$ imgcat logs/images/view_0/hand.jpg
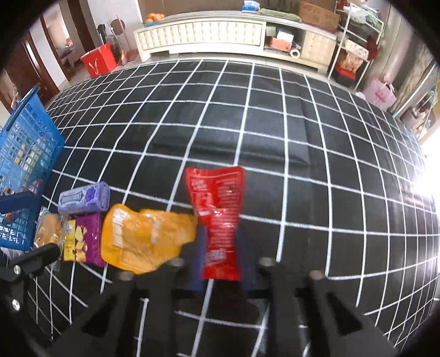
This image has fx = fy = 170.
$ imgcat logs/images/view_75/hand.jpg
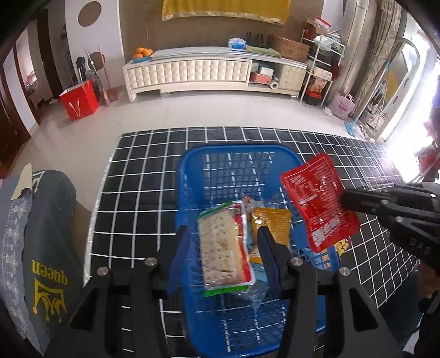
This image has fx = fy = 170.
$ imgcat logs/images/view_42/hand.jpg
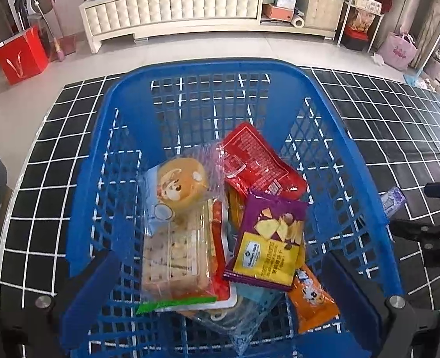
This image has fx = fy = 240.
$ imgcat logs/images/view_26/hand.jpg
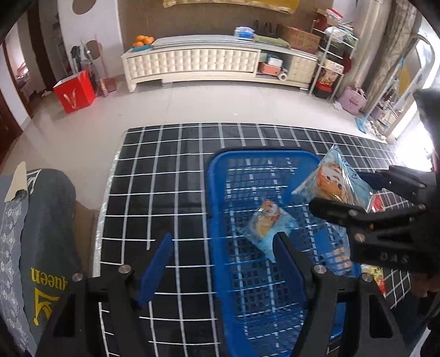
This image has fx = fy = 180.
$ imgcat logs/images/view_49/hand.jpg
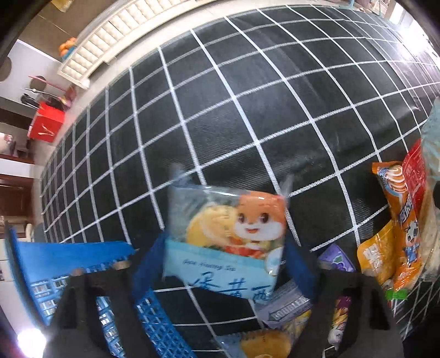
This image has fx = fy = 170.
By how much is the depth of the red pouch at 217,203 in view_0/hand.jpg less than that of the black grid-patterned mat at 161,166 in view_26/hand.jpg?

23.0 cm.

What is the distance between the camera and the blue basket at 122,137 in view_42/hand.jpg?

18.3 cm.

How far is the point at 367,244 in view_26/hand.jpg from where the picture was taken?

6.7 cm.

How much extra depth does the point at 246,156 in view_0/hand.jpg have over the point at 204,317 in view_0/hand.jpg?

5.9 cm.

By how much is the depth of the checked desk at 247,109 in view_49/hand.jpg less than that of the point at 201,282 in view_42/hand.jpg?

5.1 cm.

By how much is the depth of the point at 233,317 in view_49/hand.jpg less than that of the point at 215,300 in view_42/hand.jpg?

6.1 cm.

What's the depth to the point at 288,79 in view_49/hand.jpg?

9.9 cm.

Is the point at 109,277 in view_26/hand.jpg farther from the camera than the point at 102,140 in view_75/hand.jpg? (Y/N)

N.

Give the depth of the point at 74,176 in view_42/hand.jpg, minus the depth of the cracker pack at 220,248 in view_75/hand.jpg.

5.4 cm.

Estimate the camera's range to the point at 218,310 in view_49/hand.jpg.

9.7 cm.

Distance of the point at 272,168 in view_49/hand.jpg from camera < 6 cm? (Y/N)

N.

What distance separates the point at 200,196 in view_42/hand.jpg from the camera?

17.4 cm.

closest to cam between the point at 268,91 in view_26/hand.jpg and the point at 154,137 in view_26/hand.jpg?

The point at 154,137 in view_26/hand.jpg.

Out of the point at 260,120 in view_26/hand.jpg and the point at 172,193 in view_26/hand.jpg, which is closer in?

The point at 172,193 in view_26/hand.jpg.

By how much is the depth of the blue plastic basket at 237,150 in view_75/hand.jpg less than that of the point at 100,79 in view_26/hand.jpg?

101.5 cm.

